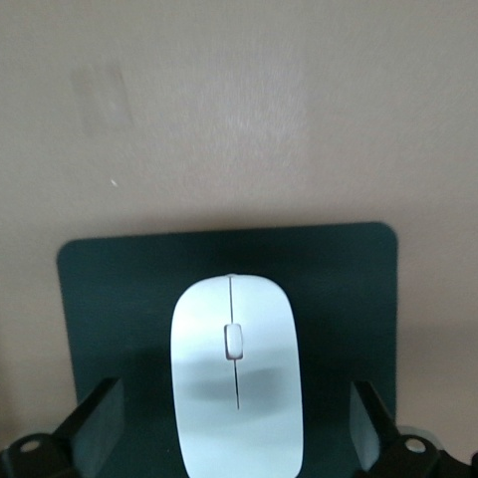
Operator: How far is it from the fingertips to the mouse located at [234, 374]?
Robot: 1.6 cm
